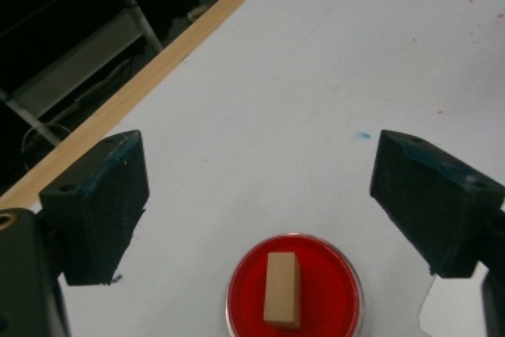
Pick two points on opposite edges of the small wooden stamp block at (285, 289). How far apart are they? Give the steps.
Actual size ≈ 1.8 cm
Edges: (265, 289), (299, 289)
Size in pixels = 299 − 265 = 34 px
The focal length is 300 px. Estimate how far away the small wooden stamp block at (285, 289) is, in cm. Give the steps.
Depth = focal length × actual size ÷ size in pixels = 300 × 1.8 ÷ 34 = 15.9 cm
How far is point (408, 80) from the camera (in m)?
0.261
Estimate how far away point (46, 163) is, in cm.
38.5
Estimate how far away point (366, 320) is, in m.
0.166
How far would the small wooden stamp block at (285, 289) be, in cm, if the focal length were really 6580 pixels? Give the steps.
Depth = focal length × actual size ÷ size in pixels = 6580 × 1.8 ÷ 34 = 348.4 cm
